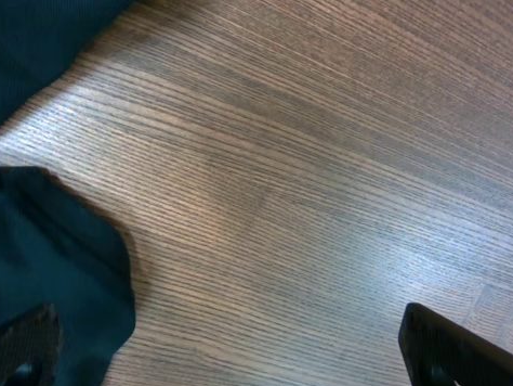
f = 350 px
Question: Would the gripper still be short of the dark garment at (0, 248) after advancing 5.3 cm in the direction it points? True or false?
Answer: False.

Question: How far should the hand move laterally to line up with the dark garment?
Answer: Left 9.1 cm.

